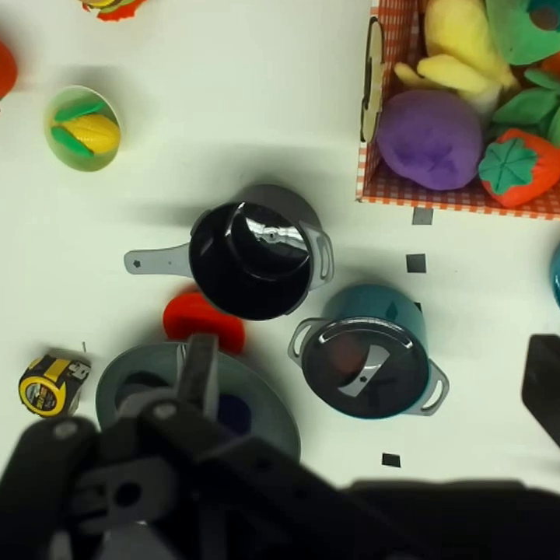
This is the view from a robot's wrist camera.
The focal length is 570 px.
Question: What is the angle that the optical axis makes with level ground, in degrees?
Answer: 62

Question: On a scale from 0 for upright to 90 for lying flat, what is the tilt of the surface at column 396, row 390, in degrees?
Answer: 82

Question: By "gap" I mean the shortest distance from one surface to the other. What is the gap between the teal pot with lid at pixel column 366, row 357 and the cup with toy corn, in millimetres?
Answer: 234

